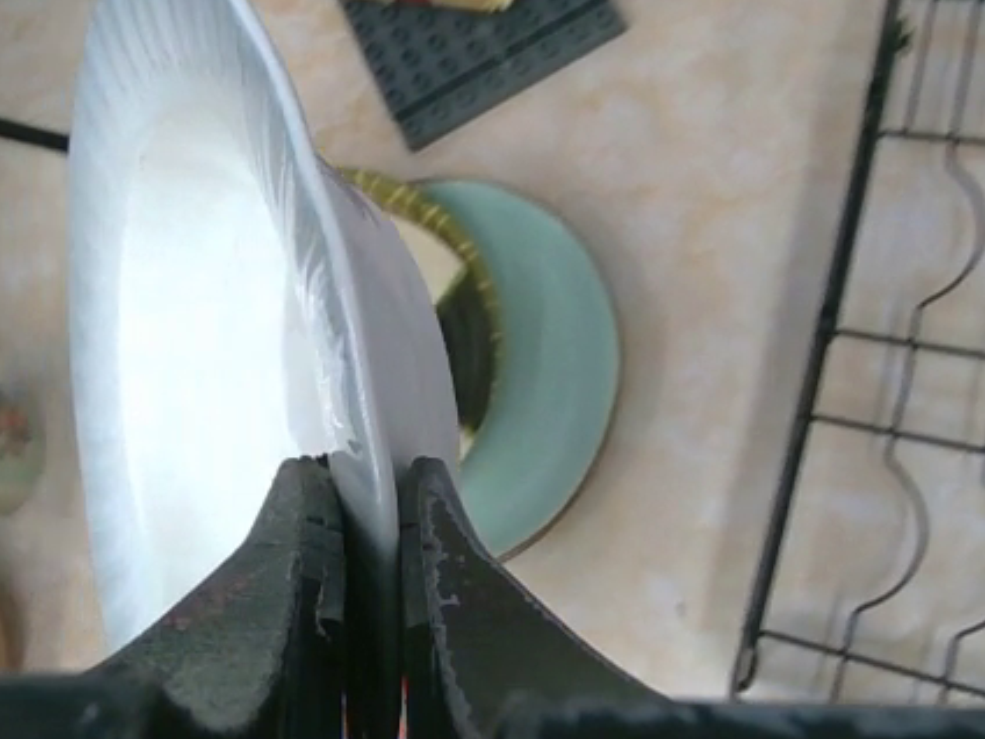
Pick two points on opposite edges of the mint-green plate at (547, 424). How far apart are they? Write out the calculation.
True size ≈ 15.8 cm
Opposite edges: (511, 190), (553, 520)
Size in the image = √((553 − 511)² + (520 − 190)²) = 333 px
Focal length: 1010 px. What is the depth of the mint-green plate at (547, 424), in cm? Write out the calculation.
Distance from the camera = focal length × true size / size in the image = 1010 × 15.8 / 333 = 47.9 cm
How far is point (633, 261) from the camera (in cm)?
48.2
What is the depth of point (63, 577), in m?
0.56
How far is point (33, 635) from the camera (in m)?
0.56
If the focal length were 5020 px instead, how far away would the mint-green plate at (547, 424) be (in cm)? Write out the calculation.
Distance from the camera = focal length × true size / size in the image = 5020 × 15.8 / 333 = 238.2 cm
